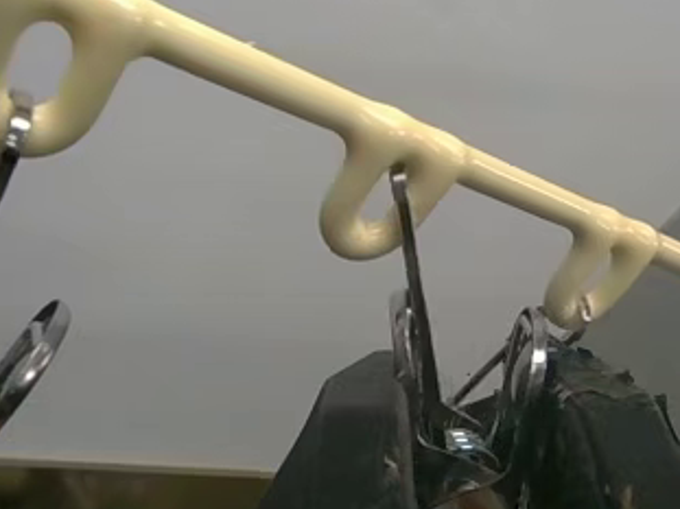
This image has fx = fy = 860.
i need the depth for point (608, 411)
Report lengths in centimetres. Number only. 8.0
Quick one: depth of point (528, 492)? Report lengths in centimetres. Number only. 9.0
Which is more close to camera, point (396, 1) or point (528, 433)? point (528, 433)
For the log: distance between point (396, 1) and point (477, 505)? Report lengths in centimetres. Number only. 69.6
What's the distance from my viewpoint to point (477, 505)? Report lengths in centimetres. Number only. 9.3
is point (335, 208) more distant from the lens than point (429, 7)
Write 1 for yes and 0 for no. 0
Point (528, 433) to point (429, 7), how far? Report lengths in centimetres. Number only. 70.9
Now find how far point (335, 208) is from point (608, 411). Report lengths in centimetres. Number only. 5.2
